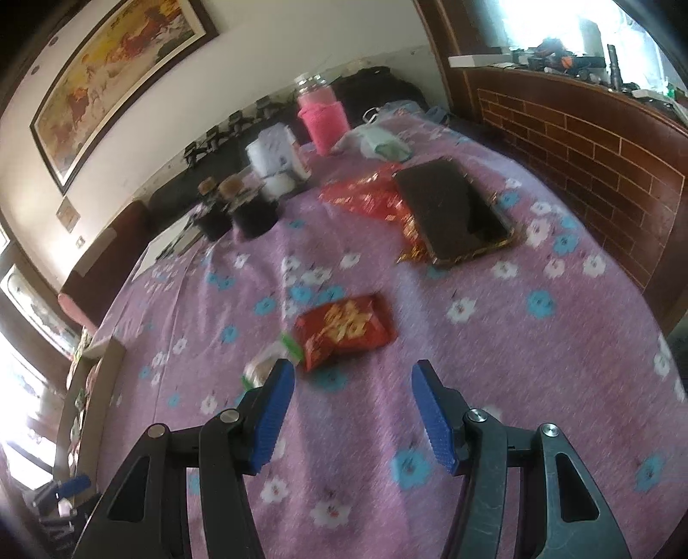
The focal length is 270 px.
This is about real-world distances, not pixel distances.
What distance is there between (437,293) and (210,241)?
1.343 feet

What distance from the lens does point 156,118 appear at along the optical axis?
1096mm

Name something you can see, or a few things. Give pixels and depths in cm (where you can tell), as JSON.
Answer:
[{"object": "green-edged clear packet", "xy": [269, 366]}, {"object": "red-gold wrapper", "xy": [369, 197], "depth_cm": 26.1}, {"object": "dark phone", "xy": [452, 210], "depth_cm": 22.1}, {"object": "brick-patterned wooden wall", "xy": [580, 142]}, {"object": "pink bottle", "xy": [322, 116], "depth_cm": 40.8}]

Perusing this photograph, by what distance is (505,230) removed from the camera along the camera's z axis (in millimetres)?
187

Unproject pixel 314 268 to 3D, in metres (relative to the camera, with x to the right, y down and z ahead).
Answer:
(-0.036, -0.026, 0.255)

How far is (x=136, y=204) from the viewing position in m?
1.411

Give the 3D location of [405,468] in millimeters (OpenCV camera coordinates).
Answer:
(29, 91, 116)

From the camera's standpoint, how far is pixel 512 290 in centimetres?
16.4

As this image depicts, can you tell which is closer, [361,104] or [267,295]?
[267,295]

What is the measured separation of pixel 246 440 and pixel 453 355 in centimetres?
12.9

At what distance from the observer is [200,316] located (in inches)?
11.06

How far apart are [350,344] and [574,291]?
16.2 centimetres

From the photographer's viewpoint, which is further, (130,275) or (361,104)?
(361,104)

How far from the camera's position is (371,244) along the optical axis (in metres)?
0.249

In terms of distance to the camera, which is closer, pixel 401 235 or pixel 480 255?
pixel 480 255

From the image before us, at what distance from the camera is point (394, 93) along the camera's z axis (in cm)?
113.2

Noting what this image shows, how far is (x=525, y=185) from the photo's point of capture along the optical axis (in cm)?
20.5

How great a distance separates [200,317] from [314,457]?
8.85 inches
